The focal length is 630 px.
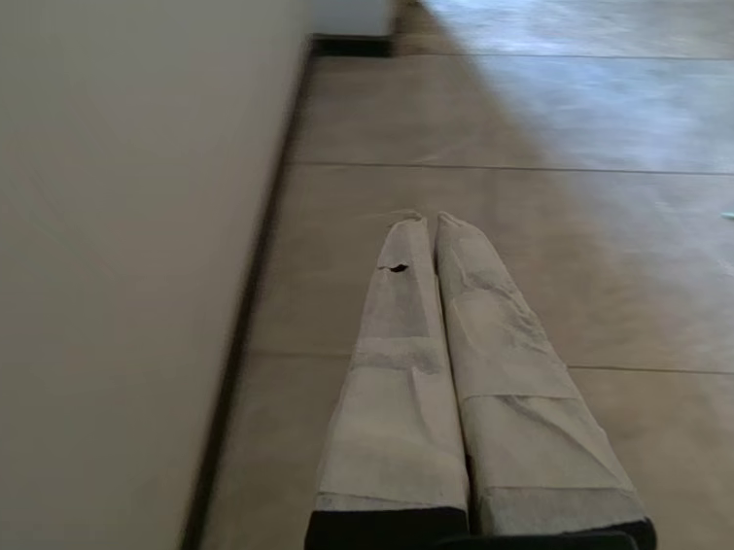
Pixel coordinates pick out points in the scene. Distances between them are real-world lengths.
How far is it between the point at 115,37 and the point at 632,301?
2.548 feet

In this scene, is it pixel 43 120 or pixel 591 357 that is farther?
pixel 591 357

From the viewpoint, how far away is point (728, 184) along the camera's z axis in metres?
1.105

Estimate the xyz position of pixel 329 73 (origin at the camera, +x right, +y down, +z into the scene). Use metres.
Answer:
(-0.082, -0.436, 1.372)

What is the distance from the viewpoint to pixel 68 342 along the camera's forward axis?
1.584 feet

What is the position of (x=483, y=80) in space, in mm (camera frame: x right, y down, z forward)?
(246, -411, 1332)

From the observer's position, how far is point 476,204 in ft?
3.596

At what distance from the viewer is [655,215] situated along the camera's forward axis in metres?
1.064

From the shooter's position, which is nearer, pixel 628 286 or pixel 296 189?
pixel 628 286

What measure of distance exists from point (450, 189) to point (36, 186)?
0.789 meters

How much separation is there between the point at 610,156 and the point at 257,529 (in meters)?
0.874

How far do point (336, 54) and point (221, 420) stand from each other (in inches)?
35.69

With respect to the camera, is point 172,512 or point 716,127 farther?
point 716,127

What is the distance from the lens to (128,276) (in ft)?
1.894

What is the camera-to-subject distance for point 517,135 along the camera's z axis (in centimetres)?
121.3

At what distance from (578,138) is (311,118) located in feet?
1.717

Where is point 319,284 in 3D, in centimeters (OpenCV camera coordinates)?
(-7.5, 1.5, 100.0)

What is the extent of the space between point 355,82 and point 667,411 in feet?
2.928

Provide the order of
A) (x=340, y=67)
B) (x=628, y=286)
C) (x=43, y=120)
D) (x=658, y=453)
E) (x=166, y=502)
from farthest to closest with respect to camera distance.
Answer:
1. (x=340, y=67)
2. (x=628, y=286)
3. (x=658, y=453)
4. (x=166, y=502)
5. (x=43, y=120)

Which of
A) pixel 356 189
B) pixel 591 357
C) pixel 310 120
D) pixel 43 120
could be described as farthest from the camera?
pixel 310 120

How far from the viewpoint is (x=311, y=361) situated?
35.82 inches

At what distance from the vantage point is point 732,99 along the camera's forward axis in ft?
4.125

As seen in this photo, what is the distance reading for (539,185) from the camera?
1122 millimetres
